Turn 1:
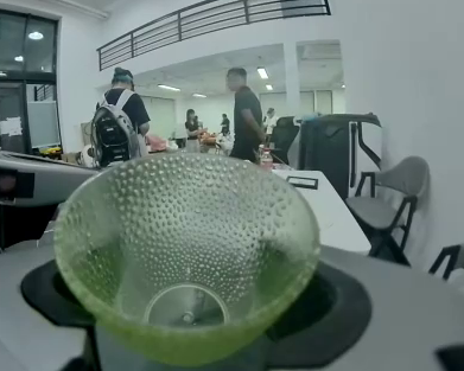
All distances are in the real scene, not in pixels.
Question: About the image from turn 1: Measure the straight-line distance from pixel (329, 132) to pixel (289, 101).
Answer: 1.66m

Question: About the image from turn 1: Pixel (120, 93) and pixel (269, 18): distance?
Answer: 3.09m

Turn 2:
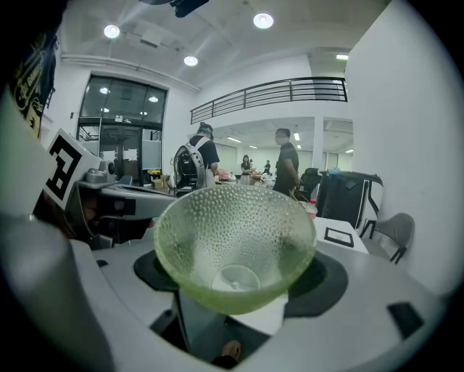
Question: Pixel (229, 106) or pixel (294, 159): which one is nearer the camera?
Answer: Pixel (294, 159)

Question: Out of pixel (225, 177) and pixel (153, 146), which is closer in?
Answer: Pixel (153, 146)

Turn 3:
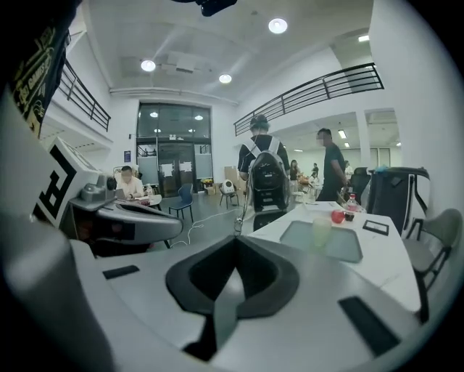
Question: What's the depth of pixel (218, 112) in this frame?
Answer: 5.41m

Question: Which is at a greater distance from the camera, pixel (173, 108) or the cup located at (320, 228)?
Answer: Pixel (173, 108)

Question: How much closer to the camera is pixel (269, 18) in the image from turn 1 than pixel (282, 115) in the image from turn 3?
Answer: 0.75m

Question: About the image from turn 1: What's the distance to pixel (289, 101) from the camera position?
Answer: 2.83m

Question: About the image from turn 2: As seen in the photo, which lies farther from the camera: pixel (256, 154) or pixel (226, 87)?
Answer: Pixel (256, 154)

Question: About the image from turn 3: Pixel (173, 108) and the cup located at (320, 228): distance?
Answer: 6.78m

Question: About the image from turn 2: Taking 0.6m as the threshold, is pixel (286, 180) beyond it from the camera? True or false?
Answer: True

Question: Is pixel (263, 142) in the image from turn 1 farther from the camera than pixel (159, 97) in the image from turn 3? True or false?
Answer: False

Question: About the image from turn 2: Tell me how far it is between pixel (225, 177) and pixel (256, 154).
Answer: 2.52m

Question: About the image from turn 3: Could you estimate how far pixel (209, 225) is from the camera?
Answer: 2.13m

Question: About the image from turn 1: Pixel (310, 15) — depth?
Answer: 2.24m

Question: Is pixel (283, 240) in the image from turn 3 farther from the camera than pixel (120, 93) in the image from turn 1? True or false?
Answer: False

